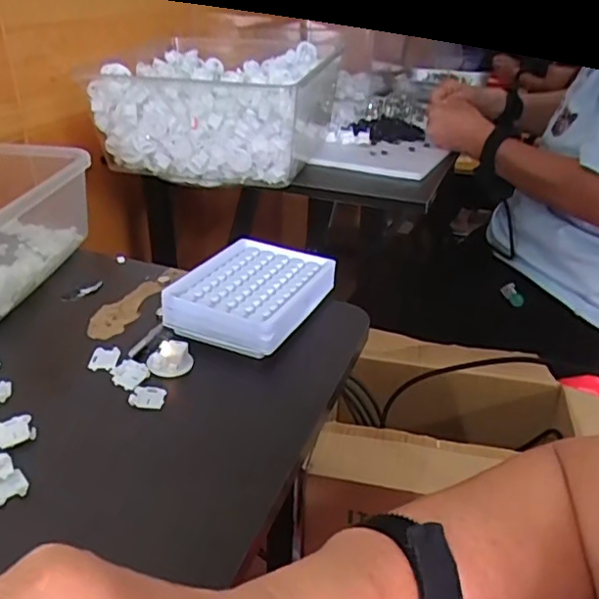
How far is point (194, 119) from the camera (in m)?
0.76
